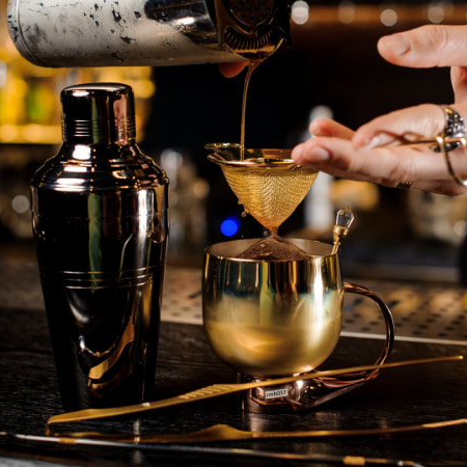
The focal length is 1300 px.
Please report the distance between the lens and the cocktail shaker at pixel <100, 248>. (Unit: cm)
84.3cm
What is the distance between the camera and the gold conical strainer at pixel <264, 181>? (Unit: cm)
88.5cm
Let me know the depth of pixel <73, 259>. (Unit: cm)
84.7cm
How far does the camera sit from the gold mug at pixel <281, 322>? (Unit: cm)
84.0cm
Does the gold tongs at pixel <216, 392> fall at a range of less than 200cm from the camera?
Yes
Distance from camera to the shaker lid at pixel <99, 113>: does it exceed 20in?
Yes
